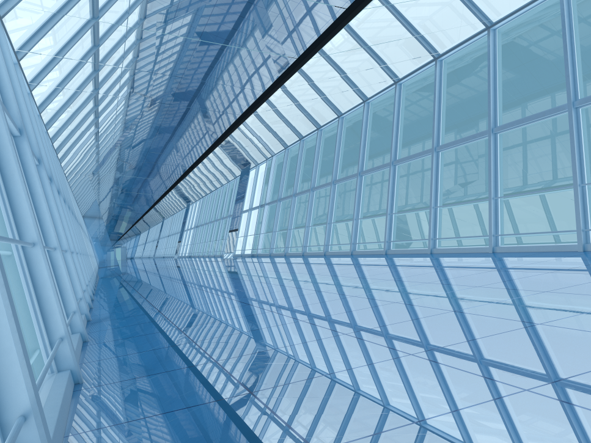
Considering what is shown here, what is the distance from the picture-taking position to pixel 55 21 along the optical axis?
7403mm

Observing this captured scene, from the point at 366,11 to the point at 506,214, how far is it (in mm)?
42285

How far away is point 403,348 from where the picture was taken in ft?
12.2

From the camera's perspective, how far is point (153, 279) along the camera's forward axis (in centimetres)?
1653

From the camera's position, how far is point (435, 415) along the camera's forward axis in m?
2.49

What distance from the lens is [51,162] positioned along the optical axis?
11.3 metres

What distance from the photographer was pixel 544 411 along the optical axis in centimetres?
237

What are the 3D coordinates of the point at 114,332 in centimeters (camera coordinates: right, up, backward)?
(-199, -115, -631)

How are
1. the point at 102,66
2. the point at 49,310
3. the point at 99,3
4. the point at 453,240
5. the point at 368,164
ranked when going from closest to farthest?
1. the point at 49,310
2. the point at 99,3
3. the point at 102,66
4. the point at 368,164
5. the point at 453,240

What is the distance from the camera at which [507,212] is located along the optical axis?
150 ft

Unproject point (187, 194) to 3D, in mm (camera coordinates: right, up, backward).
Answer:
(-6890, 1702, -34145)

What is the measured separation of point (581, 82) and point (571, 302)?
5444 cm

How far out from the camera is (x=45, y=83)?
10.5 meters

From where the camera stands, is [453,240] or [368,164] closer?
[368,164]

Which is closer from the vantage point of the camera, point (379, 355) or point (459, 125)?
point (379, 355)

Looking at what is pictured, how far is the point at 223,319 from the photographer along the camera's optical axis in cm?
612

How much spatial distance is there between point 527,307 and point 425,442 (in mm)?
2680

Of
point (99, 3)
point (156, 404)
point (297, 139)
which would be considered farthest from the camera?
point (297, 139)

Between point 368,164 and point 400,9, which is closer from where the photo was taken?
point 400,9

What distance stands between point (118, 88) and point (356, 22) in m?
5.78

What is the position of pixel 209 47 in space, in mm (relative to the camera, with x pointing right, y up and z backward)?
(-1409, 2759, -8074)

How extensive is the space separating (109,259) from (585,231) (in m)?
19.6

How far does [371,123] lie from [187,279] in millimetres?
29937
